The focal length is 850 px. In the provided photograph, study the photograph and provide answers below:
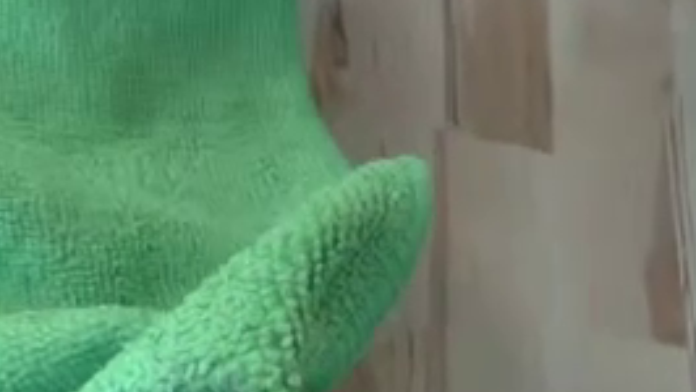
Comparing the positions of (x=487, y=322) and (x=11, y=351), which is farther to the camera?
(x=487, y=322)

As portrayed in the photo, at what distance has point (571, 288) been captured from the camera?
10.07 inches

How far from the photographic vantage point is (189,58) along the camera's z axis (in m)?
0.235

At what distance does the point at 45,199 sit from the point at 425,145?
11.7cm

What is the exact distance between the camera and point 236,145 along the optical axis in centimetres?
22.5

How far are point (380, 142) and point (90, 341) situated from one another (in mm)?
134

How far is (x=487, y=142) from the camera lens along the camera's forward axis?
27.0cm

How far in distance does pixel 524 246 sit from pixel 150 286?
11.7 centimetres

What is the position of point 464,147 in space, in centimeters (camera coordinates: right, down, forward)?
(3.4, -1.4, 26.7)

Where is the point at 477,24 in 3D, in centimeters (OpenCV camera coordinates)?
(4.0, -5.4, 29.1)

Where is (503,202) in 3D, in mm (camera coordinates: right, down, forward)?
(45, 3, 262)

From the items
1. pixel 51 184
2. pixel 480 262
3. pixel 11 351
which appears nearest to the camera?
pixel 11 351

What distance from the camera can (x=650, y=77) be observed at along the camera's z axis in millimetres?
303

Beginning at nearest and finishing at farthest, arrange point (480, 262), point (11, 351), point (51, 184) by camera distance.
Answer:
point (11, 351) < point (51, 184) < point (480, 262)

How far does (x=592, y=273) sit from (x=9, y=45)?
0.176 meters

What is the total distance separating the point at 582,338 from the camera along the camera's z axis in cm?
24.9

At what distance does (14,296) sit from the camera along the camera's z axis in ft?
0.599

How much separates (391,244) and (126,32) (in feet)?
0.441

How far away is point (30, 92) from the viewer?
0.212 m

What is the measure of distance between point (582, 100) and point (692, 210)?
0.157 feet

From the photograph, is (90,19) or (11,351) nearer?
(11,351)

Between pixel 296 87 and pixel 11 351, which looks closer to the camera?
pixel 11 351

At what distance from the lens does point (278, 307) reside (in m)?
0.106
